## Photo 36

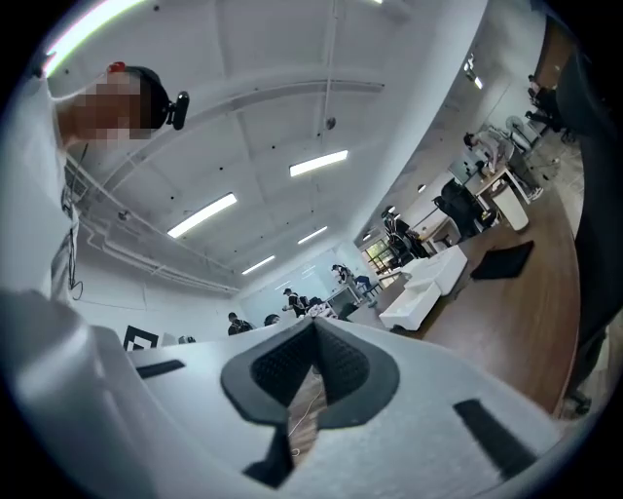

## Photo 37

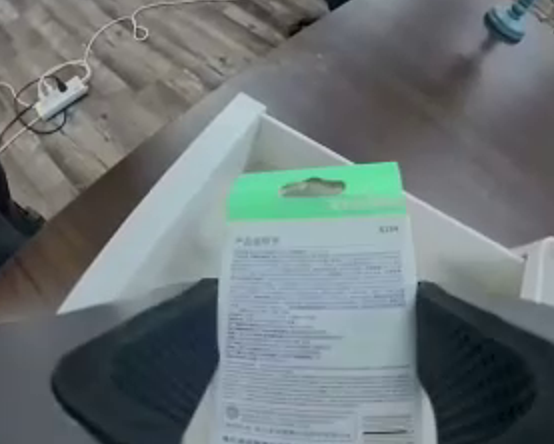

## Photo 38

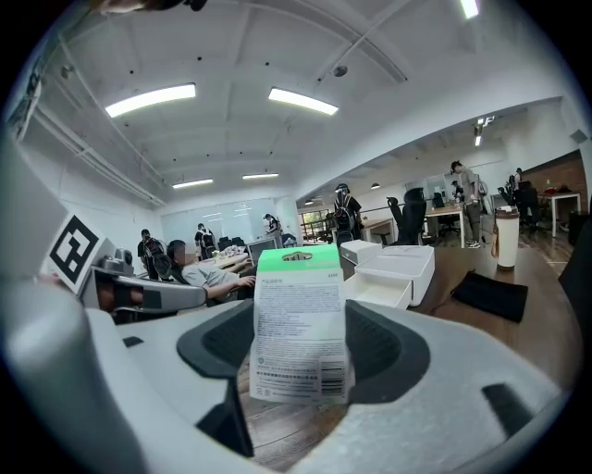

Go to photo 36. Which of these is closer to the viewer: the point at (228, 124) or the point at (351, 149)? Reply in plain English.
I'd say the point at (228, 124).
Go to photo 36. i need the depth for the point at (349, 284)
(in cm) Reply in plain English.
Depth: 470 cm.
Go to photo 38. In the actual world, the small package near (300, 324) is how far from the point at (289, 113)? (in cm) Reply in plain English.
About 401 cm, straight-line.
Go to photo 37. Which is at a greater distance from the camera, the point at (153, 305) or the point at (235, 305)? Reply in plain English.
I'd go with the point at (235, 305).
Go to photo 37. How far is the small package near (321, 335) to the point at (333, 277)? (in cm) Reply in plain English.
It's about 2 cm.
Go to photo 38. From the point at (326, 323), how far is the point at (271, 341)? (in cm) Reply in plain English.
Close to 4 cm.
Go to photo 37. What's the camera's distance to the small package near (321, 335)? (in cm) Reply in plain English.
I'd estimate 10 cm.
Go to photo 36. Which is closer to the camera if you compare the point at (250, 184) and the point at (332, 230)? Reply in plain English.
Going with the point at (250, 184).
